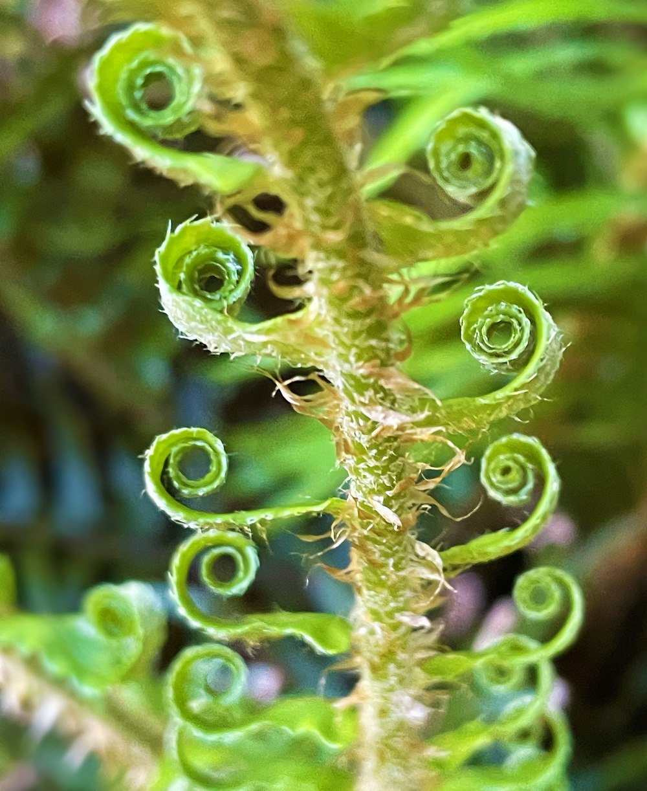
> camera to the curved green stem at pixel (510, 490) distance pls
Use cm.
The curved green stem at pixel (510, 490) lies at roughly 8.2 cm from the camera.
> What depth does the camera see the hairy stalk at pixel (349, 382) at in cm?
The hairy stalk at pixel (349, 382) is at a depth of 6.9 cm.
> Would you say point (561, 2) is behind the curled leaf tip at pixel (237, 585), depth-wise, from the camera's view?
Yep.
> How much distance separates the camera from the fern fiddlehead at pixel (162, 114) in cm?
In this image, the depth of the fern fiddlehead at pixel (162, 114) is roughly 6.7 cm.
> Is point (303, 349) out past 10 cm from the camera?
Nope.
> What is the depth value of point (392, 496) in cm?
Looking through the camera, point (392, 496) is about 7.2 cm away.
